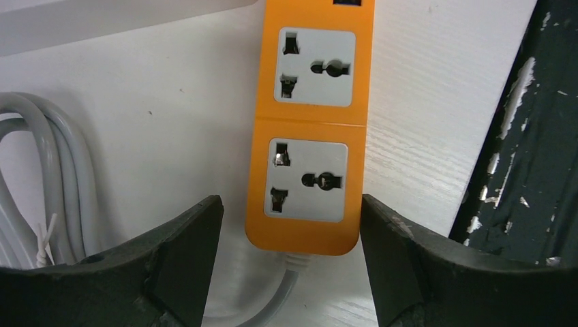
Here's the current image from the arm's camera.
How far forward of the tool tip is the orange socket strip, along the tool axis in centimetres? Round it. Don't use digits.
Two centimetres.
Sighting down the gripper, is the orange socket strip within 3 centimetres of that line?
No.
